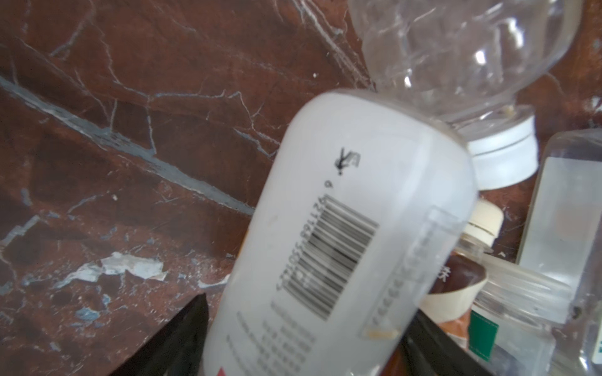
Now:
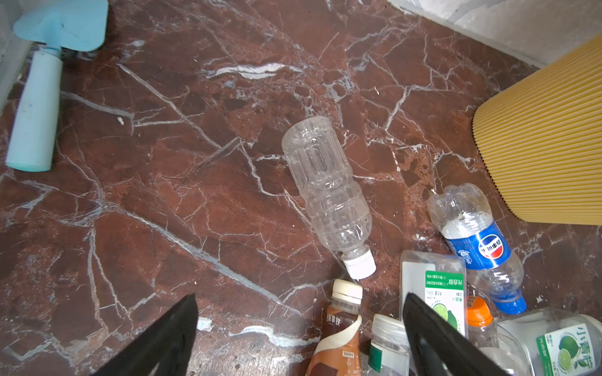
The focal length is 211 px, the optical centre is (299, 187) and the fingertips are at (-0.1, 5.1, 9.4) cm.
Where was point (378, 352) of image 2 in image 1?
[488, 326]
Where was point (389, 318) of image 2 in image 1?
[507, 262]
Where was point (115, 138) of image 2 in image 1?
out of view
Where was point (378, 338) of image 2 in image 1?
[491, 302]
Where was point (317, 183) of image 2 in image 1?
out of view
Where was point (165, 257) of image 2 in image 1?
[35, 146]
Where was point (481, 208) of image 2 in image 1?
out of view
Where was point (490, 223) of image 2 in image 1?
out of view
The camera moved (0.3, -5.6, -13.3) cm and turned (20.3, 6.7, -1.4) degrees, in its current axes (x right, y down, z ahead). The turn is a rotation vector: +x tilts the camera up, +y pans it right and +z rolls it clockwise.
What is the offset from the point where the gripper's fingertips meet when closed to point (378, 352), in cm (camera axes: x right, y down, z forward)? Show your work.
Match in image 1: (488, 326)
Lens distortion: small
Corrected for the turn = (488, 326) rotated by (-20.3, -6.7, 1.4) degrees = (502, 451)
Parallax in x = 502 − 378 = 124 px
Pixels from centre = 502 − 299 = 203 px
Depth = (focal length × move right − pixels from centre × move ahead) ÷ parallax = (211 × 0.3 − 203 × (-13.3)) ÷ 124 = (63.3 − (-2699.9)) ÷ 124 = 2763.2 ÷ 124 = 22.3 cm
Right of the camera ≈ 8.3 cm
Down from the camera ≈ 16.4 cm
From the fingertips = (right, down, depth) − fingertips = (8.3, 16.4, 22.3) − (-0.1, 5.1, 9.4) = (8.4, 11.3, 12.9) cm
Would the fingertips close on that exact spot? no
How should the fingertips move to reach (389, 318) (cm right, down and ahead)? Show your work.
Match in image 1: (507, 262)
Lens distortion: small
Corrected for the turn = (507, 262) rotated by (-20.3, -6.7, 1.4) degrees = (497, 353)
Parallax in x = 497 − 389 = 108 px
Pixels from centre = 497 − 299 = 198 px
Depth = (focal length × move right − pixels from centre × move ahead) ÷ parallax = (211 × 0.3 − 198 × (-13.3)) ÷ 108 = (63.3 − (-2633.4)) ÷ 108 = 2696.7 ÷ 108 = 25.0 cm
Right of the camera ≈ 10.6 cm
Down from the camera ≈ 14.6 cm
From the fingertips = (right, down, depth) − fingertips = (10.6, 14.6, 25.0) − (-0.1, 5.1, 9.4) = (10.7, 9.5, 15.6) cm
Would the fingertips close on that exact spot? no
